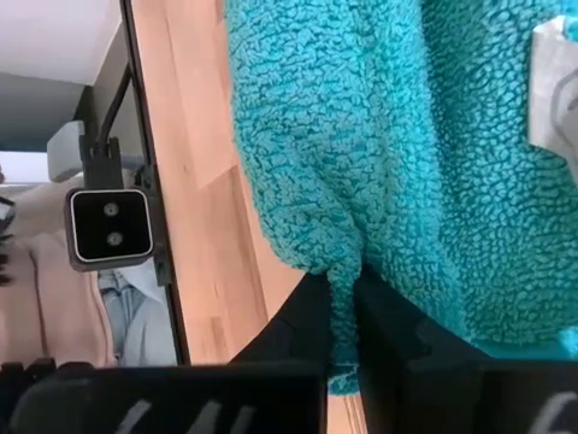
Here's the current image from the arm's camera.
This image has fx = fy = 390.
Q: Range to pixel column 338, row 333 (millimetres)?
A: That's 90 millimetres.
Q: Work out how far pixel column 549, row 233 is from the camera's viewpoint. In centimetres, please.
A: Approximately 8.9 centimetres.
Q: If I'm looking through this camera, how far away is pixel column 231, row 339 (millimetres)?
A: Pixel column 231, row 339 sits about 203 millimetres away.
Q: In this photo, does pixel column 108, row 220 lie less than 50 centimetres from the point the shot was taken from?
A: Yes
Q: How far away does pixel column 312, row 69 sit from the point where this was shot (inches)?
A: Roughly 4.0 inches.
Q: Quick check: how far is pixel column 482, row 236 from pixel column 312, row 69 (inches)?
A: ~2.4 inches
